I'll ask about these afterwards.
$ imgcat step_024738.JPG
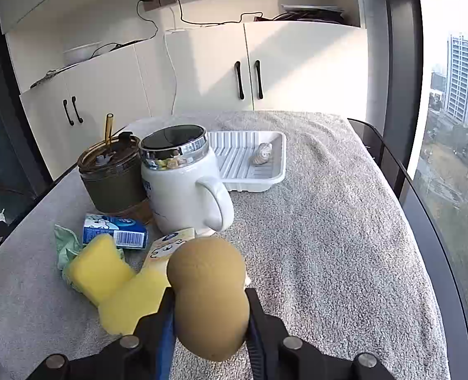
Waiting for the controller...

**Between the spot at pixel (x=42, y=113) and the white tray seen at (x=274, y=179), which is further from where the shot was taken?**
the spot at pixel (x=42, y=113)

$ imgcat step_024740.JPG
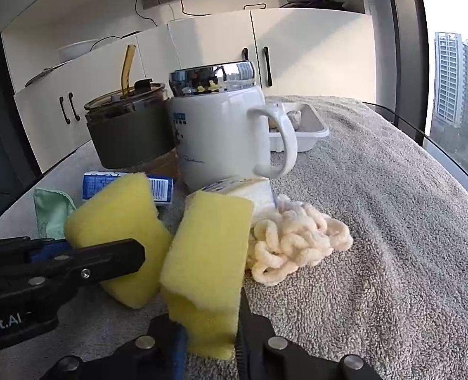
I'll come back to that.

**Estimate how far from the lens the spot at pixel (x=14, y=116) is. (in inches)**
35.0 inches

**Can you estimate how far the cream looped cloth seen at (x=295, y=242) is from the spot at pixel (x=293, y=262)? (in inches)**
0.5 inches

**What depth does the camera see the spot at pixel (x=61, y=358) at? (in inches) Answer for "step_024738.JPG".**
2.1 inches

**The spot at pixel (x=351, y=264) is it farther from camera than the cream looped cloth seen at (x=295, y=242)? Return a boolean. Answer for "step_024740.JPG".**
true

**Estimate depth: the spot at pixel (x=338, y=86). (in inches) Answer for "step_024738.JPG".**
28.4 inches

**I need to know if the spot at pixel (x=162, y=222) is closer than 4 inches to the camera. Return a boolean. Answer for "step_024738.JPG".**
false

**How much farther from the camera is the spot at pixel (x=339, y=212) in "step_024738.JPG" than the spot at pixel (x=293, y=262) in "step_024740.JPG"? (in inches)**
7.6 inches

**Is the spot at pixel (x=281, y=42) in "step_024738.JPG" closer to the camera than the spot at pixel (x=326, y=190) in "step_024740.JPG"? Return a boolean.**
false

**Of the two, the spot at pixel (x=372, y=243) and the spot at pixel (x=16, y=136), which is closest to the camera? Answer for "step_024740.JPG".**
the spot at pixel (x=372, y=243)

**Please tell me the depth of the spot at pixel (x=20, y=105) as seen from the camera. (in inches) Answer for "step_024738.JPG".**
36.8 inches

